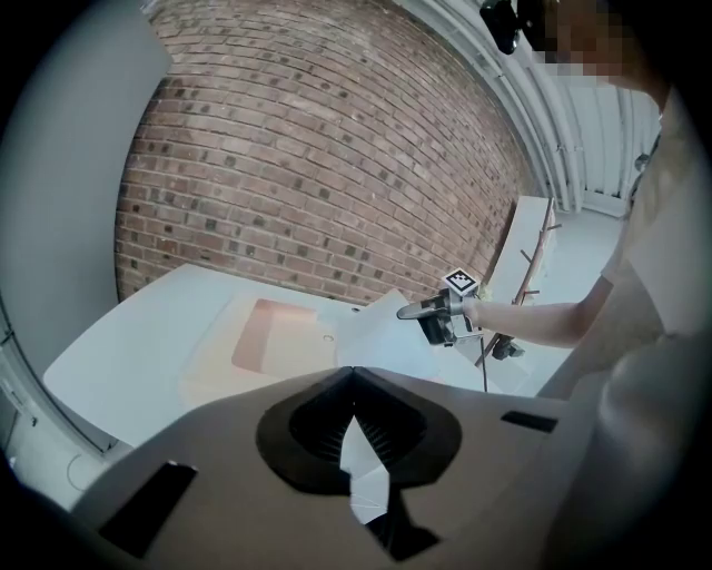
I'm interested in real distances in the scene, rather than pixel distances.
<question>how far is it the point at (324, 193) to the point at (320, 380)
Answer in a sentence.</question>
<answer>Going straight from the point at (324, 193) to the point at (320, 380) covers 66.3 centimetres.</answer>
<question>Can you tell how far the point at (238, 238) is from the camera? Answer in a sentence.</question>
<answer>The range from the camera to the point at (238, 238) is 55.2 centimetres.</answer>
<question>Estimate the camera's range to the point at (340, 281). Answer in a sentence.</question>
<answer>The estimated depth of the point at (340, 281) from the camera is 76.5 centimetres.</answer>
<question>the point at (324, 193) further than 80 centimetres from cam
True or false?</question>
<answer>False.</answer>
